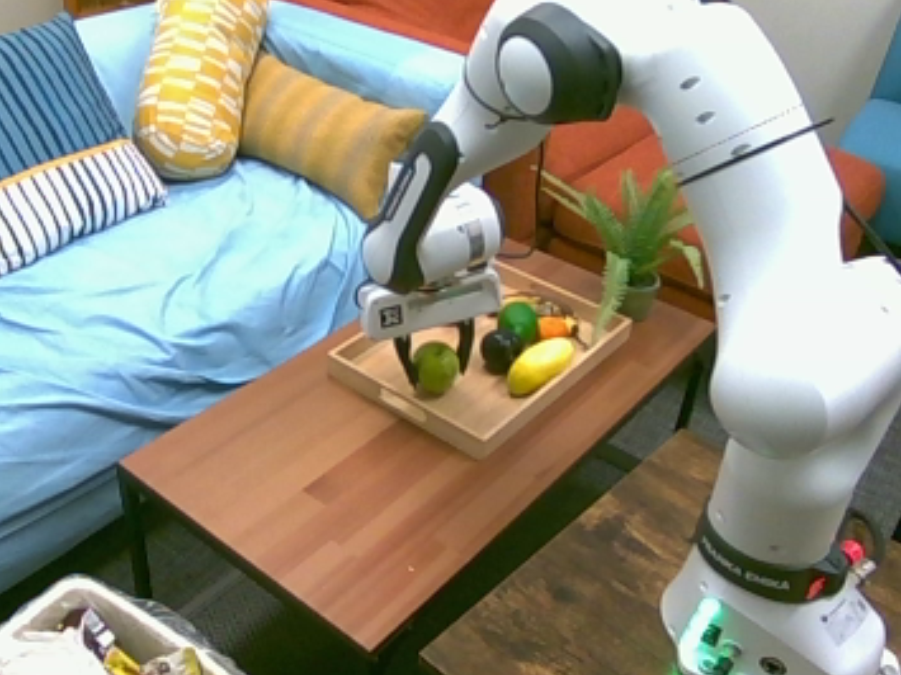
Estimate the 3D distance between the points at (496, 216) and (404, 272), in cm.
13.9
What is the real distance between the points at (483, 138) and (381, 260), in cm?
21.3
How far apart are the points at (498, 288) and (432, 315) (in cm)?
9.8
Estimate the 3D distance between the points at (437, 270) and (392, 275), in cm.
5.5
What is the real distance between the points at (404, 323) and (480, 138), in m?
0.392
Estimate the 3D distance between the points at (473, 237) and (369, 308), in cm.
20.7
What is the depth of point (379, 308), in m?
1.362
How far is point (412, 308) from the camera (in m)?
1.374
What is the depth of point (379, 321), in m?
1.372
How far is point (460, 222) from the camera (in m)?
1.201
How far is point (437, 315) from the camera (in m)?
1.389
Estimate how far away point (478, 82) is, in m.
1.022
